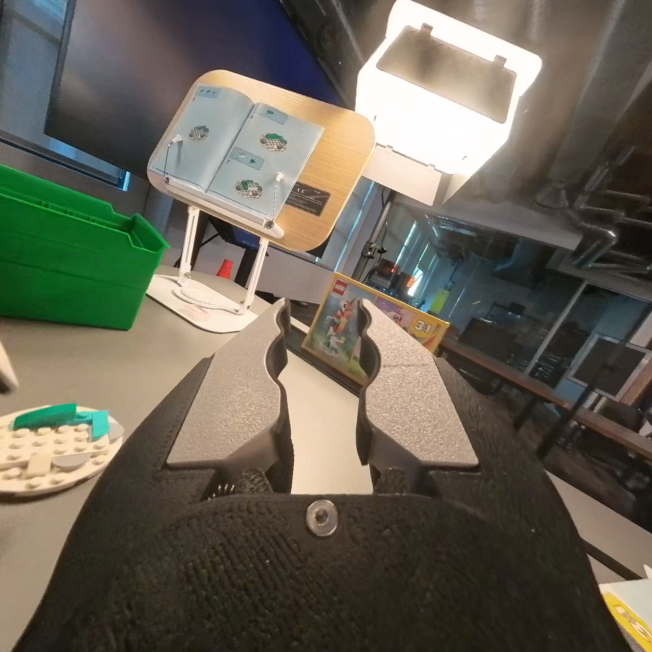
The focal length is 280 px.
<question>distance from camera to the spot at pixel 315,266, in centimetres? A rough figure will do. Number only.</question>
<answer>481</answer>
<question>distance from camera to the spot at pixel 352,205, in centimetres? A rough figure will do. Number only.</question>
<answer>487</answer>
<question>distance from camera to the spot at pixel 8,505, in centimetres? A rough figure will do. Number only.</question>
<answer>12</answer>
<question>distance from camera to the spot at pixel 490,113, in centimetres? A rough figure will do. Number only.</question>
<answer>35</answer>
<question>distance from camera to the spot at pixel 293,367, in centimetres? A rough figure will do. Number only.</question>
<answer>39</answer>
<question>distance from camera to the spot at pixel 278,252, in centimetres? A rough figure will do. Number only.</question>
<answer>391</answer>
